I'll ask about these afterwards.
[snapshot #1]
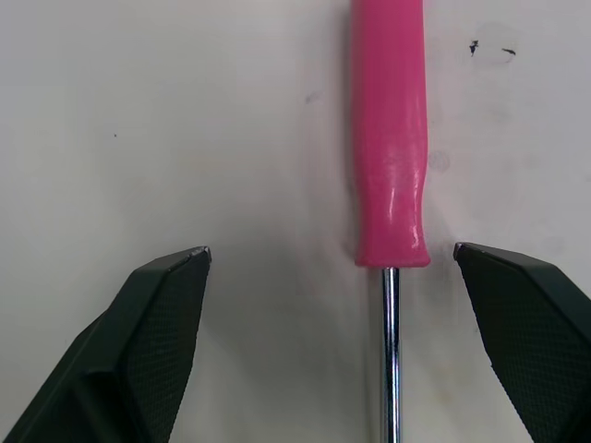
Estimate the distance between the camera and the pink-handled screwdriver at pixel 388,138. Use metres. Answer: About 0.093 m.
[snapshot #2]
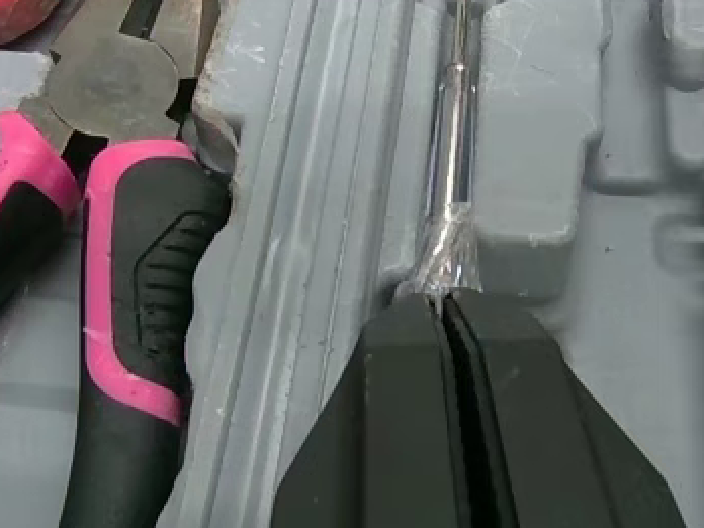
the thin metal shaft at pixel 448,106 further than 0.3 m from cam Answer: No.
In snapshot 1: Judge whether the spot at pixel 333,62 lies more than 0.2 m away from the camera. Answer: No.
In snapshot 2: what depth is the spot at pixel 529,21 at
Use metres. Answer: About 0.134 m.
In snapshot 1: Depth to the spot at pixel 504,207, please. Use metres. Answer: About 0.105 m.
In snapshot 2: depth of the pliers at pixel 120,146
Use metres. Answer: About 0.124 m.
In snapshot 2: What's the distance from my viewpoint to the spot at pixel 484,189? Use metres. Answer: About 0.119 m.
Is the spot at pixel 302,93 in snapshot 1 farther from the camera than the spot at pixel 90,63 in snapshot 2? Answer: No.
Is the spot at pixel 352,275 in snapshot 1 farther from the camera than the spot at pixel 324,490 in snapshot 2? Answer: Yes.
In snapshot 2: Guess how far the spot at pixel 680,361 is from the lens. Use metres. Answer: About 0.111 m.
